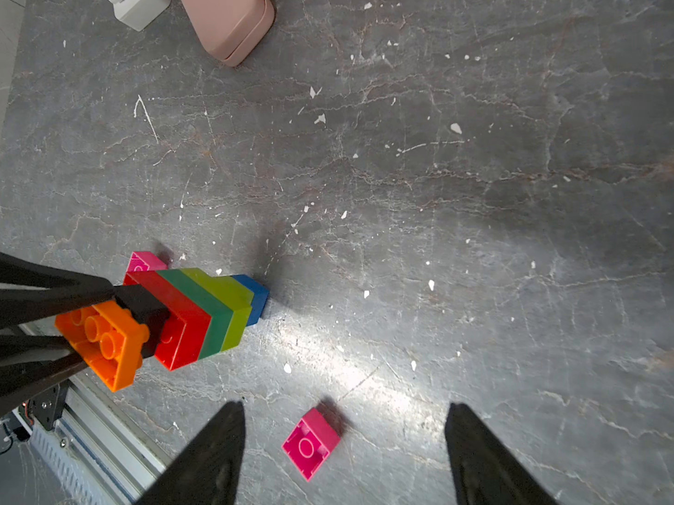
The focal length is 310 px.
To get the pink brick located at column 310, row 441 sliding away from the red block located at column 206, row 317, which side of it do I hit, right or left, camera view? left
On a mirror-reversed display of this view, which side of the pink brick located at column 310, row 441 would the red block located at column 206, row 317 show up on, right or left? right
